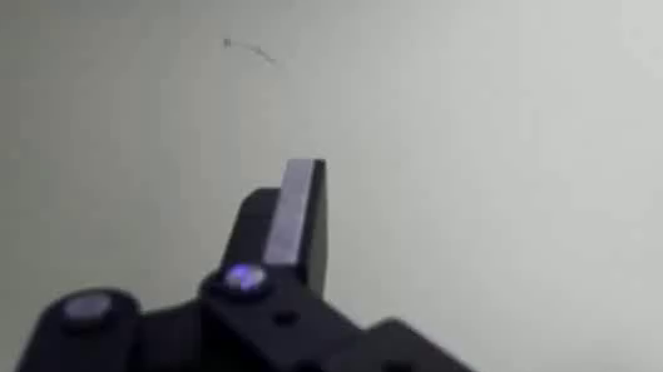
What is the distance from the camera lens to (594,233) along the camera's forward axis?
344 millimetres

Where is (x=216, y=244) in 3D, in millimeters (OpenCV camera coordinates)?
(-45, 22, 346)

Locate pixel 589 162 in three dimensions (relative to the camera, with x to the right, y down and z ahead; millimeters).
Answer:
(101, -9, 329)

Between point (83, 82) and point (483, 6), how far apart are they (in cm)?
14.7

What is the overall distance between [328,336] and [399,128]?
0.729ft

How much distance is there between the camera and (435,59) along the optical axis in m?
0.309

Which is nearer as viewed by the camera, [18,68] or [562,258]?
[18,68]

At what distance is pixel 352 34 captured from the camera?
305 millimetres

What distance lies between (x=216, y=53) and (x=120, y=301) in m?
0.204

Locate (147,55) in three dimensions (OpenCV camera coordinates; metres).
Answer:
(-0.066, -0.047, 0.309)

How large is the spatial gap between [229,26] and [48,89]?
7.0 centimetres

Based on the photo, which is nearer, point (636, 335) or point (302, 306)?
point (302, 306)

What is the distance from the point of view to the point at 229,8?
0.301 m

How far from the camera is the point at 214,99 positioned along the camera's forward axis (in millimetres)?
317

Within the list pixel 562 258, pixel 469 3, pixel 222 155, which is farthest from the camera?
pixel 562 258

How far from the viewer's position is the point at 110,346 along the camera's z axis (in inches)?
4.15

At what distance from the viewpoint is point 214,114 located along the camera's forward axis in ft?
1.050

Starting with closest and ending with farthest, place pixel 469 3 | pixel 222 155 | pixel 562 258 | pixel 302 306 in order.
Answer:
pixel 302 306
pixel 469 3
pixel 222 155
pixel 562 258

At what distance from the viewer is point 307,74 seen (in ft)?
1.025

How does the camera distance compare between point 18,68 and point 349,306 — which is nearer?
point 18,68

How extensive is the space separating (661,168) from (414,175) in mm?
97

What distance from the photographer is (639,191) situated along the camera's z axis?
33.5cm

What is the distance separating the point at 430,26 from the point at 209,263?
0.129 meters
